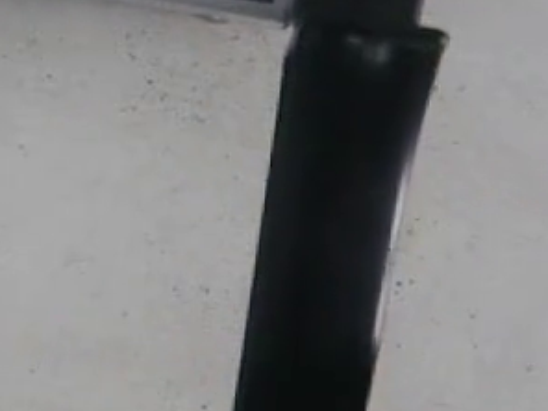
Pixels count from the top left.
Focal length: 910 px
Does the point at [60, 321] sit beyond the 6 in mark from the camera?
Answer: yes
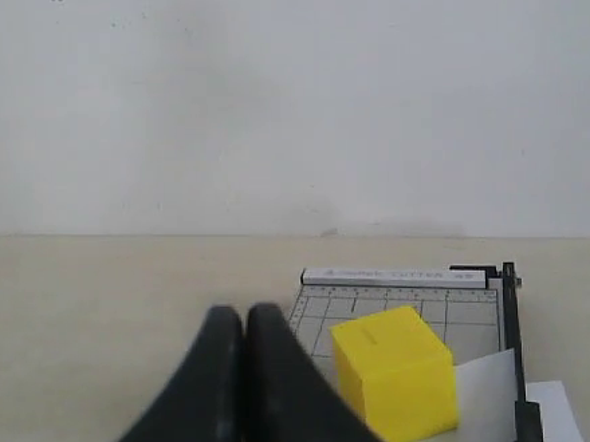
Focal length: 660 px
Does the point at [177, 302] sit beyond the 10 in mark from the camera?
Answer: yes
